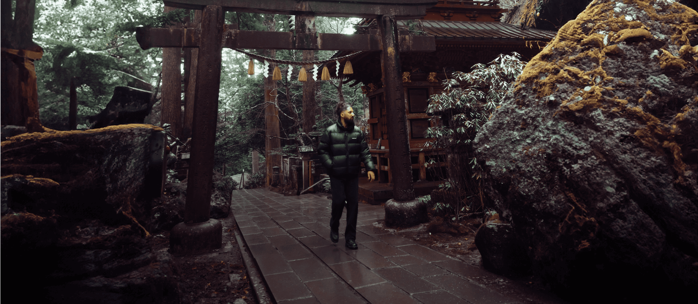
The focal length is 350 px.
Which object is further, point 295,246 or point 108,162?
point 295,246

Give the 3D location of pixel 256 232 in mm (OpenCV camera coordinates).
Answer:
(-1475, 1275, 5527)

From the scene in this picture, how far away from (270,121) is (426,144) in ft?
33.2

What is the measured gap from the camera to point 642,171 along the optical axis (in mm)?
2197

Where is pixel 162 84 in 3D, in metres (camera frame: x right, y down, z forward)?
(-5.35, -1.94, 9.95)

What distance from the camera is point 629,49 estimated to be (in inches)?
103

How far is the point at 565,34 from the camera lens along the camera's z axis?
297cm

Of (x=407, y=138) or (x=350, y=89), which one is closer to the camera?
(x=407, y=138)

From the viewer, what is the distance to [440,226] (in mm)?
4996

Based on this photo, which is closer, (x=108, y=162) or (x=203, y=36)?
(x=108, y=162)

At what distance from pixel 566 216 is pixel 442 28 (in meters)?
7.46

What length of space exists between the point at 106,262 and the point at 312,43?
175 inches

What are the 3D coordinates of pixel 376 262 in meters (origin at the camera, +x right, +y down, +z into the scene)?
(0.29, 1.19, 3.74)

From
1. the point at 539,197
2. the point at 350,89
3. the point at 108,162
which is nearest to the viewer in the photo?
the point at 108,162

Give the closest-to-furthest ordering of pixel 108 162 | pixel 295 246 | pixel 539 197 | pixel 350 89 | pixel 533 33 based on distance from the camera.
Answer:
1. pixel 108 162
2. pixel 539 197
3. pixel 295 246
4. pixel 533 33
5. pixel 350 89

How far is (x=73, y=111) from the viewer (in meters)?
1.93

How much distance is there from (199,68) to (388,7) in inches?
126

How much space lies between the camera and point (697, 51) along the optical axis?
7.93 ft

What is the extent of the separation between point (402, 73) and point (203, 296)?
7429 mm

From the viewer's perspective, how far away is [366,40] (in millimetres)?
5828

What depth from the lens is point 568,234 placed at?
236 cm

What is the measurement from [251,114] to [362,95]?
6771 mm

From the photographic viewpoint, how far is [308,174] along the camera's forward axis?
10984 millimetres
